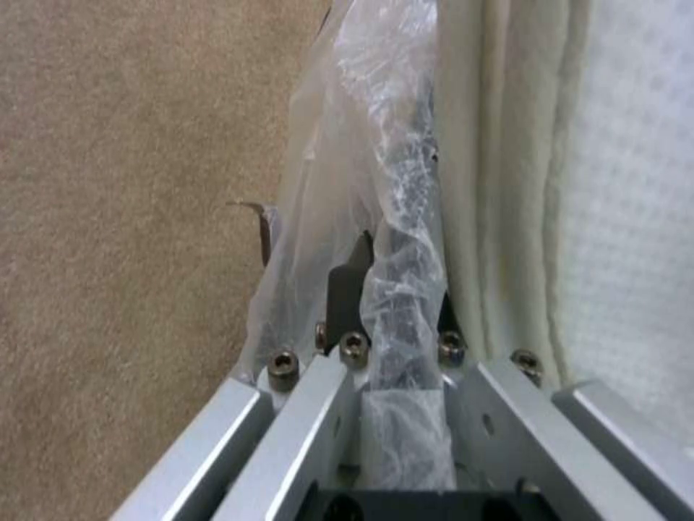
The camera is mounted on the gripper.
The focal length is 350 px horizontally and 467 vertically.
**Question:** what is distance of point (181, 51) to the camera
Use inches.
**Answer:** Roughly 14.7 inches.

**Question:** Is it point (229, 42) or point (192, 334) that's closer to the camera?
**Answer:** Point (192, 334) is nearer.

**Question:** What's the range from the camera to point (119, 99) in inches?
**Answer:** It's 13.1 inches away.

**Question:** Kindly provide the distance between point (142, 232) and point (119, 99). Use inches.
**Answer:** Roughly 4.0 inches in a straight line.

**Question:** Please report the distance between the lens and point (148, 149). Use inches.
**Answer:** Looks like 13.2 inches.

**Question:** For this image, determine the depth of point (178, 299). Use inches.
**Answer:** It's 12.6 inches away.

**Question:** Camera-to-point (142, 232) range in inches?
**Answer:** It's roughly 12.5 inches from the lens.

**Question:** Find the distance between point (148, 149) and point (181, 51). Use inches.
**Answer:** Estimated: 3.8 inches.

